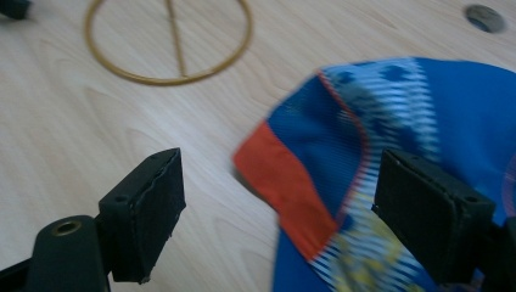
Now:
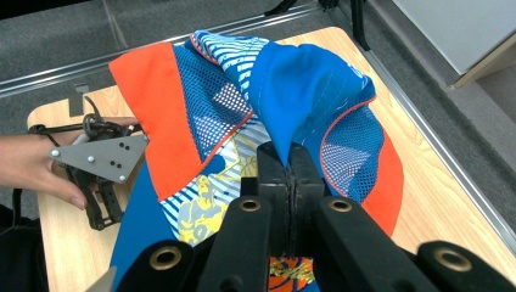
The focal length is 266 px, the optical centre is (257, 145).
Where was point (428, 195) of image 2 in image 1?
out of view
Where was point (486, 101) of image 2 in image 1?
out of view
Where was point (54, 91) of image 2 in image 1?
out of view
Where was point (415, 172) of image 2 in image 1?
out of view
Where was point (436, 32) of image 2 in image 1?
out of view
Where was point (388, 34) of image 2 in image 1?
out of view
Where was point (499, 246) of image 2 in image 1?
out of view
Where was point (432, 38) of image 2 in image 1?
out of view
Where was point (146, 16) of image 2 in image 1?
out of view
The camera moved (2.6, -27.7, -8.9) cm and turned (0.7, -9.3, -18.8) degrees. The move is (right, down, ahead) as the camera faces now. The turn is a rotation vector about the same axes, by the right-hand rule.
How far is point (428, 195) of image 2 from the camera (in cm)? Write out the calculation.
In image 1: out of view, so can't triangulate
Estimated depth ≈ 42.1 cm
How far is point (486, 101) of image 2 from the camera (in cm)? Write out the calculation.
In image 1: out of view, so can't triangulate
Estimated depth ≈ 129.6 cm
